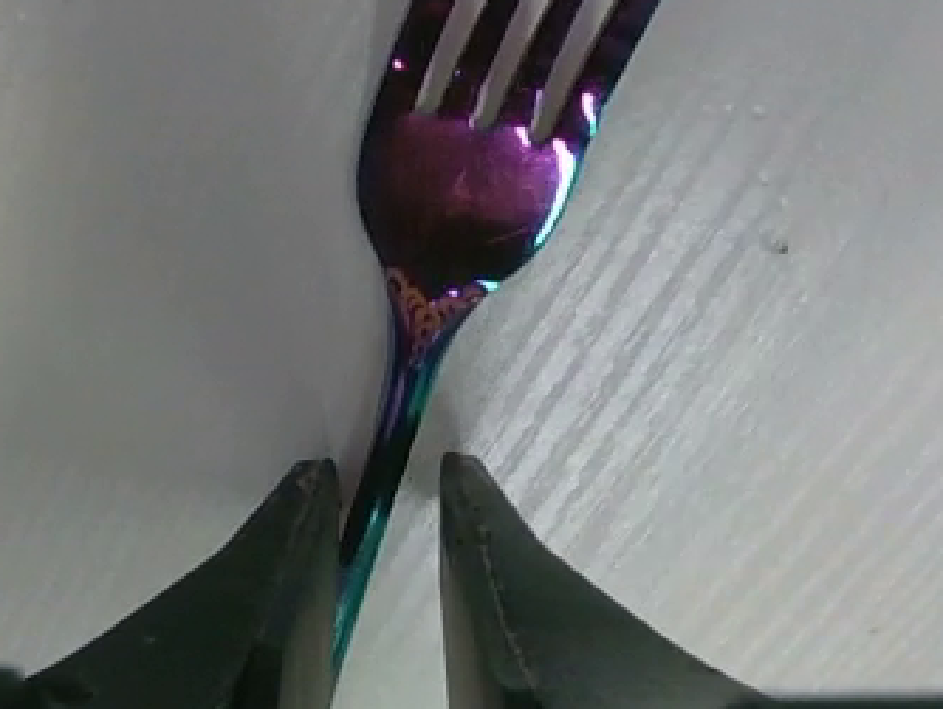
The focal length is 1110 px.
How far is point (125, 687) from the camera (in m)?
0.075
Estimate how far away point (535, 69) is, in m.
0.126
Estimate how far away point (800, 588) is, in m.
0.158
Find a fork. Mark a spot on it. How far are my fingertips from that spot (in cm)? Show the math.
Where the fingertips would meet: at (385, 486), depth ≈ 14.9 cm
Fork: at (461, 179), depth ≈ 13.0 cm
Forward = object depth − fingertip depth = 13.0 − 14.9 = -1.9 cm
Right of the fingertips ≈ 0.9 cm
Down from the fingertips ≈ -3.8 cm
Straight-line distance = √(forward² + right² + down²) = √((-1.9)² + 0.9² + (-3.8)²) = 4.3 cm
